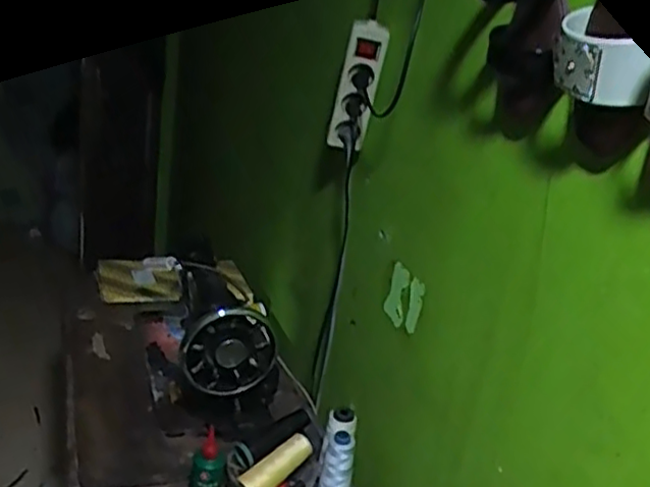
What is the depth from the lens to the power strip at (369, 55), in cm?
104.1
